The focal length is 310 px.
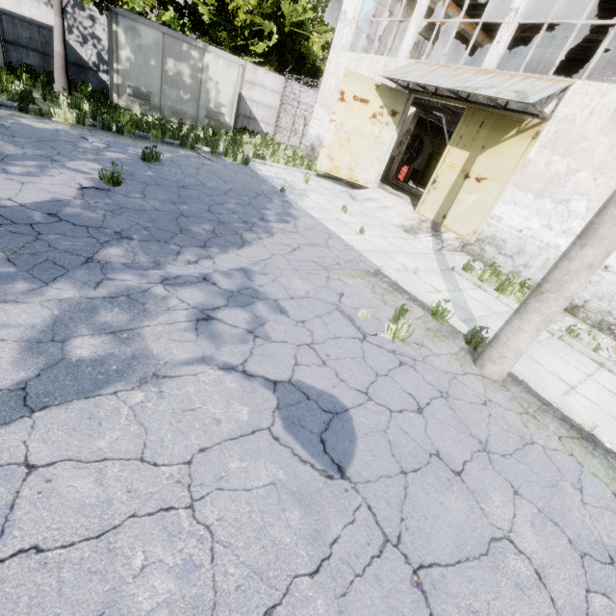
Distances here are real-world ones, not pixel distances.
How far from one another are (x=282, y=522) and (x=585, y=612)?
8.13 feet

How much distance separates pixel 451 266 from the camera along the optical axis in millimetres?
9359

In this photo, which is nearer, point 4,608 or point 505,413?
point 4,608

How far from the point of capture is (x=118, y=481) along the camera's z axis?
2154 mm

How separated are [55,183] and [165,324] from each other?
4458mm

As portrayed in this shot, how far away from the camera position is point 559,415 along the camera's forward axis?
452 cm

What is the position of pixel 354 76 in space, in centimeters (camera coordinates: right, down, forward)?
(187, -929, 1236)

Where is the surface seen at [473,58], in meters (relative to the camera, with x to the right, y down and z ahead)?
(11.08, -16.76, 20.67)

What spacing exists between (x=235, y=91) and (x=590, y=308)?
17.5 m

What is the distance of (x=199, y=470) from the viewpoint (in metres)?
2.38

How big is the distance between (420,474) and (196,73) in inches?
714

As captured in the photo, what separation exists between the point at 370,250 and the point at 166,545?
734cm

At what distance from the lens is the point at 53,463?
6.97ft

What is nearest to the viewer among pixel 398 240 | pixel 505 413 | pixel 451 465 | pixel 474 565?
pixel 474 565

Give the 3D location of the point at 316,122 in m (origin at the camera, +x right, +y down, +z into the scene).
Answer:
(0.46, -10.52, 17.48)

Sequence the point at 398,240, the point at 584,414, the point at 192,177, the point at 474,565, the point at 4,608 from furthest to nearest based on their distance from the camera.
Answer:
the point at 398,240 → the point at 192,177 → the point at 584,414 → the point at 474,565 → the point at 4,608

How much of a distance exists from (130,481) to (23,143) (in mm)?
8388

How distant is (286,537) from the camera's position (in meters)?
2.19

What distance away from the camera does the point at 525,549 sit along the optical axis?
8.74ft

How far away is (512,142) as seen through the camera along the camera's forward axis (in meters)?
9.84

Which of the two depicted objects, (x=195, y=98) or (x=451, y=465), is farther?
(x=195, y=98)

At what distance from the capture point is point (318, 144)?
1748 cm

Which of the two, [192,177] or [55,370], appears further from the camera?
[192,177]
